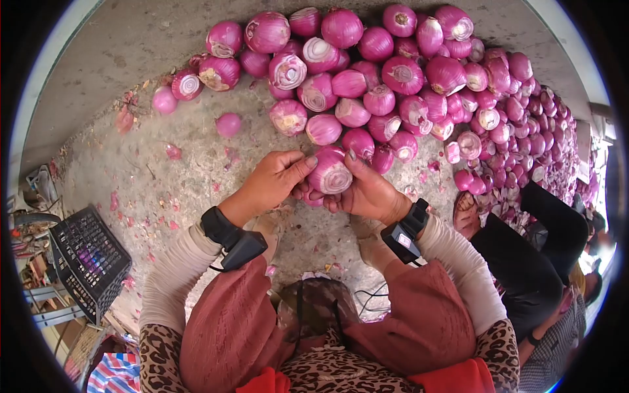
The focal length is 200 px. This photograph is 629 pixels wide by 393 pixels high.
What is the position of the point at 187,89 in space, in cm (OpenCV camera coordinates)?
(-28.9, -23.1, 34.4)

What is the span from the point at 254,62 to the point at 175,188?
0.382 m

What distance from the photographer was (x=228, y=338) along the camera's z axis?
0.519 feet

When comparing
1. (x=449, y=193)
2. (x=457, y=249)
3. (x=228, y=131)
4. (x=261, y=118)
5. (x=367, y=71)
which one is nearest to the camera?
(x=457, y=249)

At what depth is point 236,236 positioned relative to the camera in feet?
0.825

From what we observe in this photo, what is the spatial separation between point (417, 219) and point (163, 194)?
617 mm

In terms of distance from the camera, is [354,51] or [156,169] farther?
[156,169]

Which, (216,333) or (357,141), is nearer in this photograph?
(216,333)

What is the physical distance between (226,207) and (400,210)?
252 mm

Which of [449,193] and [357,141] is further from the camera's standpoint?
[449,193]

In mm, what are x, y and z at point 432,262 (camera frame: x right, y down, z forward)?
(191, 116, 275)

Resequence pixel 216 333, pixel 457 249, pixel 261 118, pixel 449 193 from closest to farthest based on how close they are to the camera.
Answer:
pixel 216 333 < pixel 457 249 < pixel 261 118 < pixel 449 193

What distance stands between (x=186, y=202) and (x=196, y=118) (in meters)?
0.228

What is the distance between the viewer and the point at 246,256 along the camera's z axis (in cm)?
24.4

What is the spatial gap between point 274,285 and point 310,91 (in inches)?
21.64

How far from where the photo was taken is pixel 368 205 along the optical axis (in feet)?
1.021

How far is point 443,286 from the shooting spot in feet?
0.730

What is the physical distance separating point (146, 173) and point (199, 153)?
204mm

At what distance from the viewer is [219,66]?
0.310 meters

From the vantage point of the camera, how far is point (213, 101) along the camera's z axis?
407mm

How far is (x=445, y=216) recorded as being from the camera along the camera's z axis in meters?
0.558

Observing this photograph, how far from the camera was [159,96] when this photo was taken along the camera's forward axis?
334 millimetres

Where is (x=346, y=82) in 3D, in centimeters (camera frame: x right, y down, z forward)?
(6.1, -21.2, 35.0)
